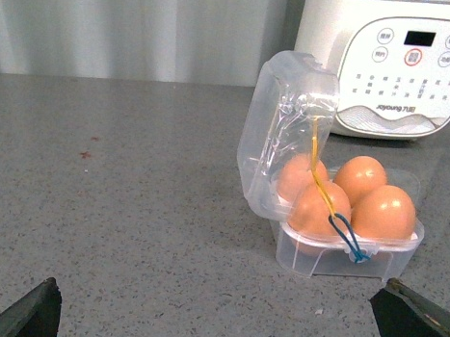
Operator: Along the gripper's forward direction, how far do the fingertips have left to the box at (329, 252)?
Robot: 5.2 inches
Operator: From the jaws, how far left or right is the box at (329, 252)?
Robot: Right: 3.5 inches
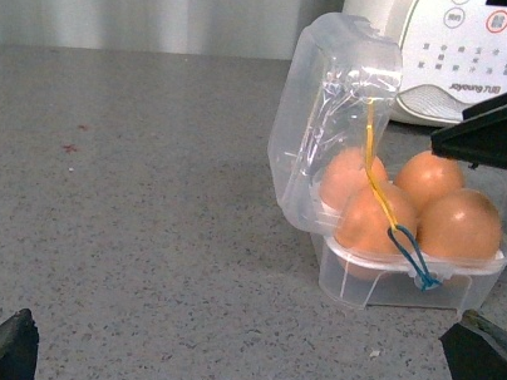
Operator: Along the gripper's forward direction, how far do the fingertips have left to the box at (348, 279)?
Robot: 5.4 inches
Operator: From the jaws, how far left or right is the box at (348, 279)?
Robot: Right: 2.8 inches
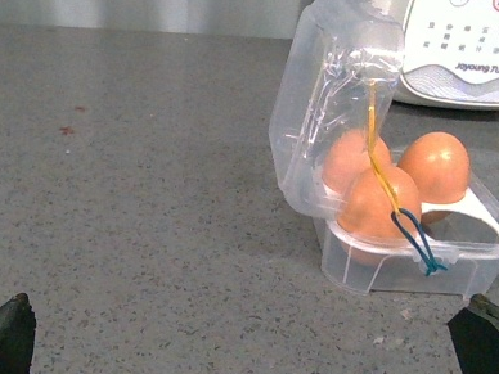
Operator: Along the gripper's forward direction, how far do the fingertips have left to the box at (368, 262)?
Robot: 5.3 inches
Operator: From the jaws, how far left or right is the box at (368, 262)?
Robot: Right: 3.1 inches
